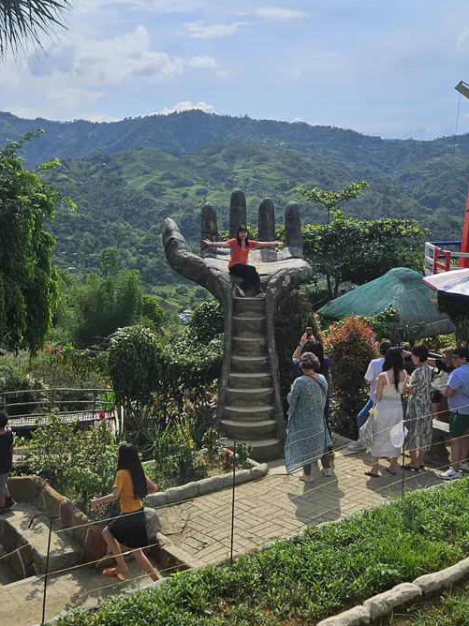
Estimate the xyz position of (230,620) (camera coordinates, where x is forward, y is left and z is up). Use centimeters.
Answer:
(501, 2, -213)

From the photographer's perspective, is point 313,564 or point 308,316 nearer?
point 313,564

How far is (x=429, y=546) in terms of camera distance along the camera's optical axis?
5.68 metres

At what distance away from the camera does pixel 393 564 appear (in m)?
5.53

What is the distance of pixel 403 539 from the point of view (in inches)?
230

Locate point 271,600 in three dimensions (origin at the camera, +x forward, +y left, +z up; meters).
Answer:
(5.19, -0.27, -2.07)

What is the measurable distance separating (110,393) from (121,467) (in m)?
6.85

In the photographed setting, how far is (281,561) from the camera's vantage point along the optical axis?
5726mm

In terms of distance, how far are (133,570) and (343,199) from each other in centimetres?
2313

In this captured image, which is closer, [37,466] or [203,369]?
[37,466]

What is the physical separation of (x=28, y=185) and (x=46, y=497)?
5418 millimetres

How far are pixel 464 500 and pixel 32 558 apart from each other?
14.6 feet

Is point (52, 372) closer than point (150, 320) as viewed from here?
Yes

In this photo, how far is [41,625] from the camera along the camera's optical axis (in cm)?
510

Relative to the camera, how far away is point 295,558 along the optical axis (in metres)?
5.74

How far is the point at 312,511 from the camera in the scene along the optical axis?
25.3 feet

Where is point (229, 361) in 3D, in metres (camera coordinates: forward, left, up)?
(11.44, 0.07, -0.77)

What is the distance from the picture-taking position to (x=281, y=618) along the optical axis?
5011mm

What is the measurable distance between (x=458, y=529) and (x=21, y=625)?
3.77m

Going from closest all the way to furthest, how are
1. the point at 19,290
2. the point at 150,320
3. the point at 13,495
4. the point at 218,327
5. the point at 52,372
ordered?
the point at 13,495, the point at 19,290, the point at 218,327, the point at 52,372, the point at 150,320

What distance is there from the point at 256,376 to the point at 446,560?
5.80 m

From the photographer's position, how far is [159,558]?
687cm

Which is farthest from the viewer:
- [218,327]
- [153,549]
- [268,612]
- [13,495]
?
[218,327]
